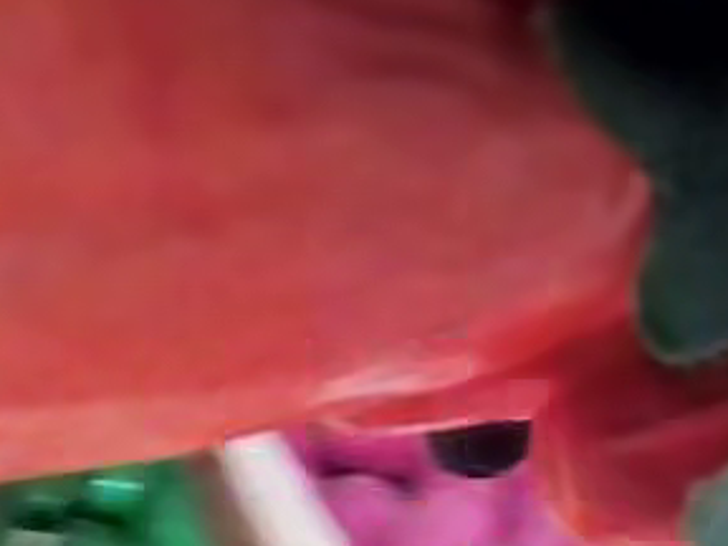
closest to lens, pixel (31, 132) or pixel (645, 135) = Pixel (645, 135).
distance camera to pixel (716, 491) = 77 millimetres.
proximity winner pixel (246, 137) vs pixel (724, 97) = Pixel (724, 97).
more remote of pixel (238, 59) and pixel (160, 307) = Pixel (160, 307).
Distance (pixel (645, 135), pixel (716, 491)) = 39 millimetres.
